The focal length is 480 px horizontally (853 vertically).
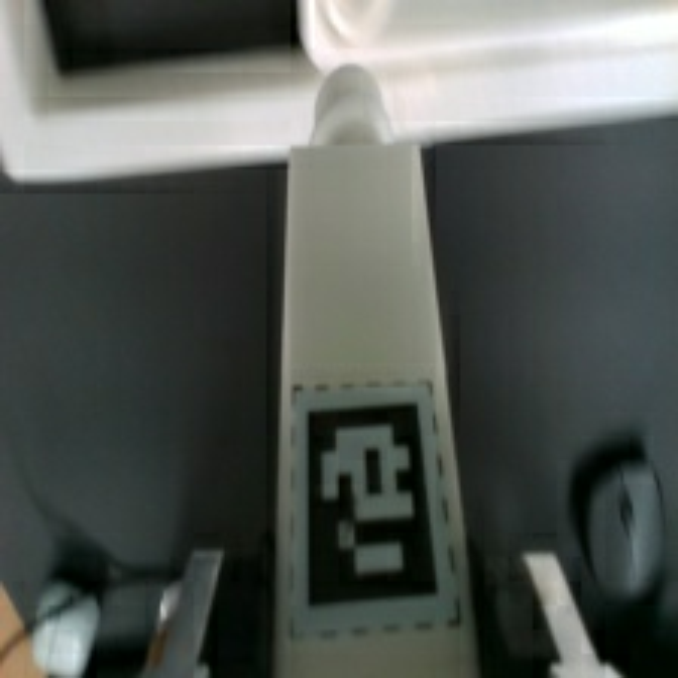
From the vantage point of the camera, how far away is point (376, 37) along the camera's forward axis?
238 mm

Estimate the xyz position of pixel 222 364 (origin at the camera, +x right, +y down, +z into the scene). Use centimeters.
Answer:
(-8.8, 1.3, 34.8)

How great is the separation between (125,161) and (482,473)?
298mm

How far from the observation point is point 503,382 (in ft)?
1.185

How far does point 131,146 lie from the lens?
25.1cm

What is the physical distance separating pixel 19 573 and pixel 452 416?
397 mm

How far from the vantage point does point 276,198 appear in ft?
0.976

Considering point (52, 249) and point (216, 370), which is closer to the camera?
point (52, 249)

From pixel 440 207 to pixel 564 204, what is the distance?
0.078 metres

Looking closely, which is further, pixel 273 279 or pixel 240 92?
pixel 273 279

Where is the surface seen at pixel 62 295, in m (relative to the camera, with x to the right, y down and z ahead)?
(-0.189, -0.015, 0.322)

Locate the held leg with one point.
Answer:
(370, 334)

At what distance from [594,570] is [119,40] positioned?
16.80 inches

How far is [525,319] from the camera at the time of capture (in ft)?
1.109

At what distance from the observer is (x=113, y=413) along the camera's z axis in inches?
14.31

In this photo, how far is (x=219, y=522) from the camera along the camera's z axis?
0.416m

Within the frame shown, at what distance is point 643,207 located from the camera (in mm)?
305

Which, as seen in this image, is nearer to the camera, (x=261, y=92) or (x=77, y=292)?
(x=261, y=92)
